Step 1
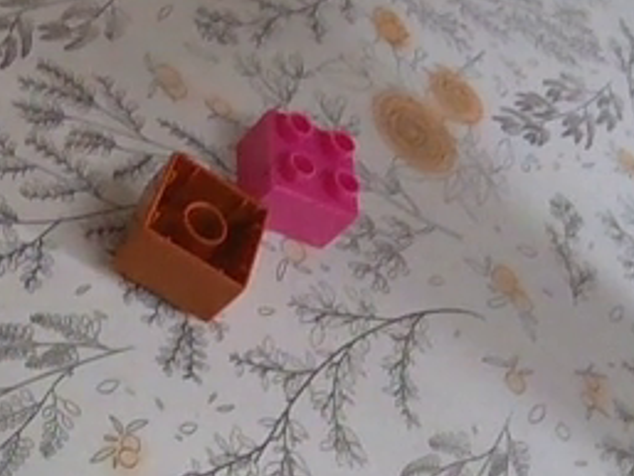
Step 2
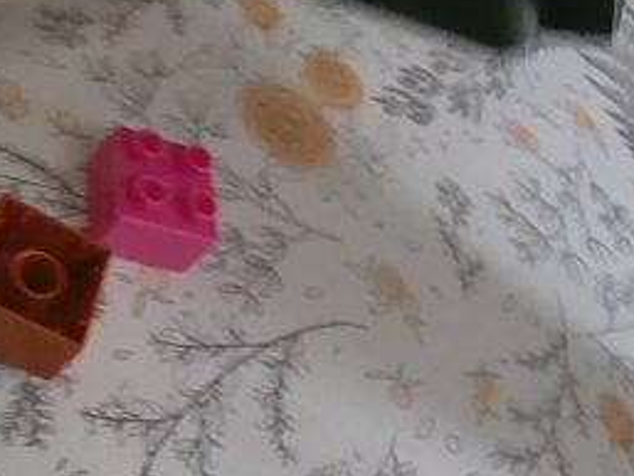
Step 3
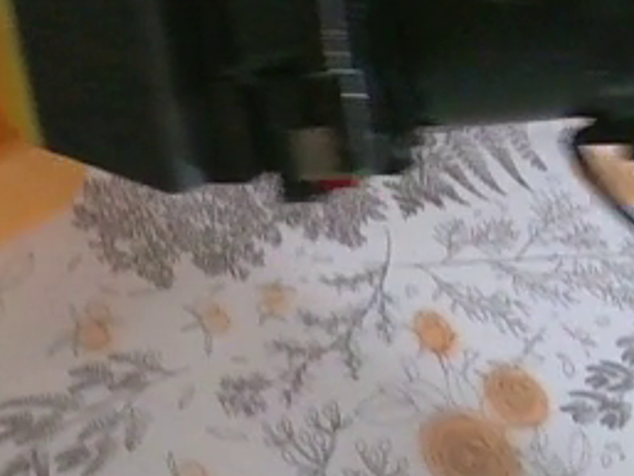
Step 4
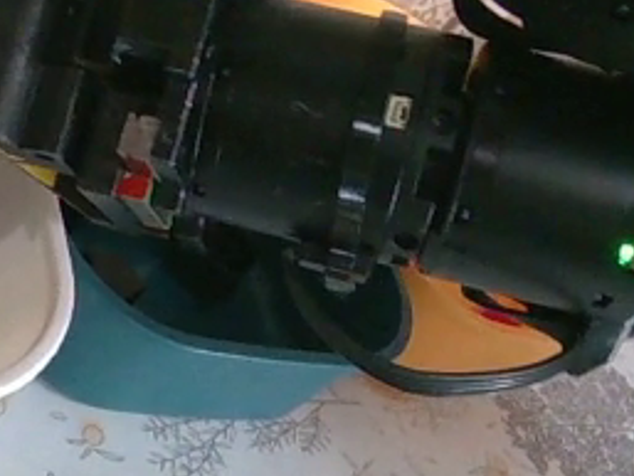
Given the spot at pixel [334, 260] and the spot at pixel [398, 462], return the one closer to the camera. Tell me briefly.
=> Closer: the spot at pixel [334, 260]
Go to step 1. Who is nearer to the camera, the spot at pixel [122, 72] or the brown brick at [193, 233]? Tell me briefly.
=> the brown brick at [193, 233]
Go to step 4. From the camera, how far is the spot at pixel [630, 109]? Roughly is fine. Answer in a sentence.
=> The camera is 21 cm from the spot at pixel [630, 109].
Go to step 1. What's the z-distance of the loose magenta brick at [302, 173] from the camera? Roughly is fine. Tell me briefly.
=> Depth: 28 cm.
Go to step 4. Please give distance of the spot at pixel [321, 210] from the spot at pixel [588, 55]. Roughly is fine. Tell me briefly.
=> Straight line: 6 cm.
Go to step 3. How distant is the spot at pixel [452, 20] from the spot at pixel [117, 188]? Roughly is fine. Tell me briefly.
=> Straight line: 23 cm.
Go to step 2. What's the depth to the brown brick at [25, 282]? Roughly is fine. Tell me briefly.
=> Roughly 22 cm.
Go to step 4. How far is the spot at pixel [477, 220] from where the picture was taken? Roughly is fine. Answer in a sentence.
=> It's 21 cm away.
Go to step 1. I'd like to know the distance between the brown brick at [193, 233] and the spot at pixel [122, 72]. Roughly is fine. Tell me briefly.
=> Close to 8 cm.
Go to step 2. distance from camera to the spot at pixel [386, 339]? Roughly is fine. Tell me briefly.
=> About 32 cm from the camera.
